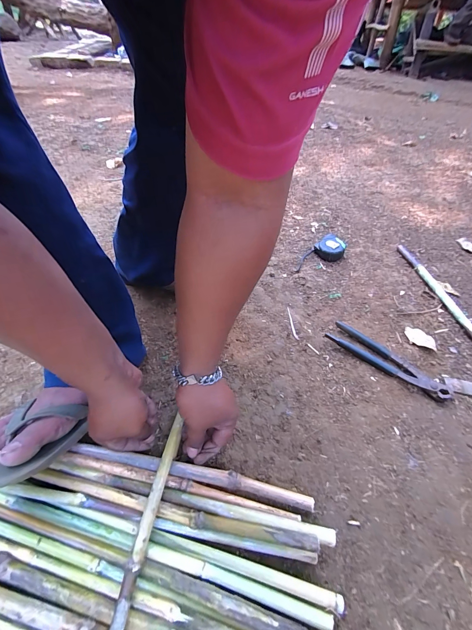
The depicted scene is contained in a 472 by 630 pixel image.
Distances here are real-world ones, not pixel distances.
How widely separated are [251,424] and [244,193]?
1.138 feet

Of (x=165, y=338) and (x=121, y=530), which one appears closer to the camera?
(x=121, y=530)

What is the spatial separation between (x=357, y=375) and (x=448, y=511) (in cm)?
20.9

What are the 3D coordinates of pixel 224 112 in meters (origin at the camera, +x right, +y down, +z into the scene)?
(-0.007, -0.126, 0.176)

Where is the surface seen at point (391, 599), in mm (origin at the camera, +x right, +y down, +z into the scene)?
(174, 318, 319)

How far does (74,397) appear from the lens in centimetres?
38.4

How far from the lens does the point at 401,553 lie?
347 millimetres

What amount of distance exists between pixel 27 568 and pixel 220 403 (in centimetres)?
27.0

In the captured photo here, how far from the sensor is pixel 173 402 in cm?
46.8

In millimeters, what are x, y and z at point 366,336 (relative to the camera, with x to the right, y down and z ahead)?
(258, 43, 562)

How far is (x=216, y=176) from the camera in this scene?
0.229m

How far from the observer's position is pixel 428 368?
1.723ft

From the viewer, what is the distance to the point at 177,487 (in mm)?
362

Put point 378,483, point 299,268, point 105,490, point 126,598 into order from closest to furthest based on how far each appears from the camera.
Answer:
point 126,598 < point 105,490 < point 378,483 < point 299,268

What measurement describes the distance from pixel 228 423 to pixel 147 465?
0.120 m

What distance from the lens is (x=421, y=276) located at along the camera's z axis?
0.694m

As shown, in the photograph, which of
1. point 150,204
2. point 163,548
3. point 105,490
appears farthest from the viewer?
point 150,204

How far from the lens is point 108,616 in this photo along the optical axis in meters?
0.283

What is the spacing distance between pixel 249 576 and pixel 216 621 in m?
0.049

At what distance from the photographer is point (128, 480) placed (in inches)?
14.46

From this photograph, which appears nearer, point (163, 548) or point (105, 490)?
point (163, 548)

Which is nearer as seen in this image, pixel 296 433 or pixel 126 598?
pixel 126 598

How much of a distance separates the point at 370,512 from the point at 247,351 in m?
0.302
